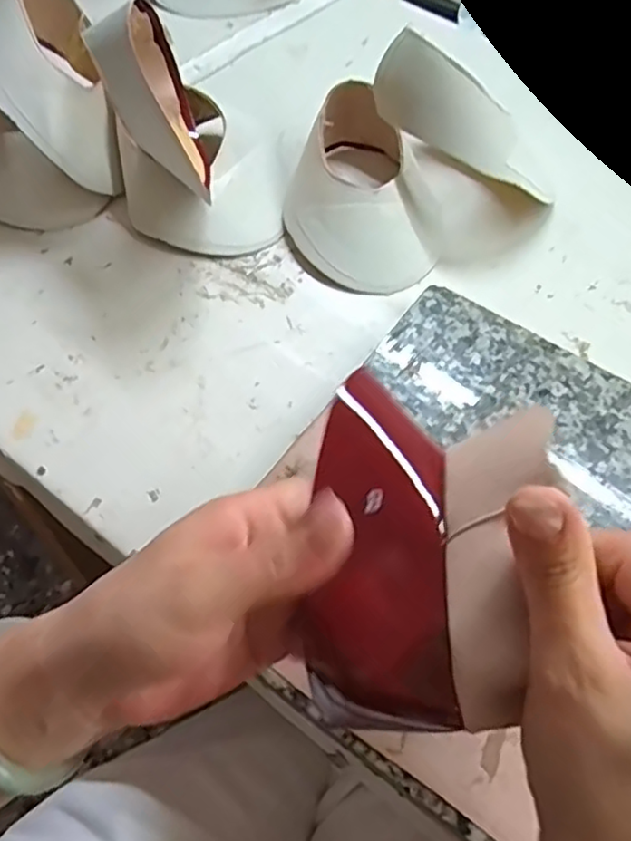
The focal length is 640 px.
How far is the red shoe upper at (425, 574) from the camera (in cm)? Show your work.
Edge pixels: (365, 368), (365, 729)
Physical size ≈ 12.9 cm
Apparent size = 729 - 368 = 361 px
Distance from the camera = focal length × physical size / apparent size = 640 × 12.9 / 361 = 22.9 cm
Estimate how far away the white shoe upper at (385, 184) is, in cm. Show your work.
Edge pixels: (311, 265), (501, 105)
Physical size ≈ 18.4 cm
Apparent size = √((501 - 311)² + (265 - 105)²) = 248 px
Distance from the camera = focal length × physical size / apparent size = 640 × 18.4 / 248 = 47.5 cm
